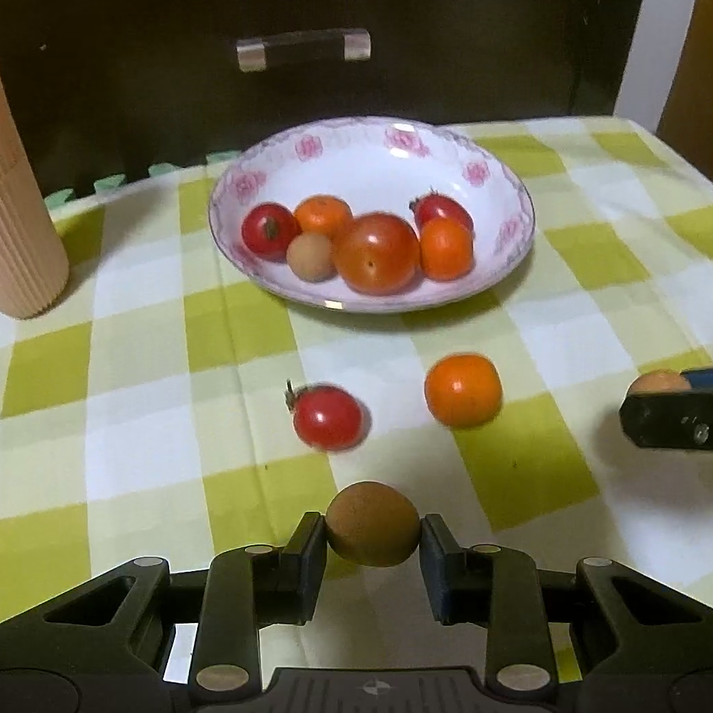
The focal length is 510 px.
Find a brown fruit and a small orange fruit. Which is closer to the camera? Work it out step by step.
Brown fruit: pixel (371, 519), depth: about 14.5 cm
Small orange fruit: pixel (462, 387), depth: about 21.4 cm
Comparison: 14.5 < 21.4
Closer to the camera: brown fruit
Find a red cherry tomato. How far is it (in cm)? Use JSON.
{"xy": [269, 226], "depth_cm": 24.6}
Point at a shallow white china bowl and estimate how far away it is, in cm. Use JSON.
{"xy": [371, 162], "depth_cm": 32.0}
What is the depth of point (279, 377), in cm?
24.2
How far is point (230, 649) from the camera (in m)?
0.068
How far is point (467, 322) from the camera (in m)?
0.265
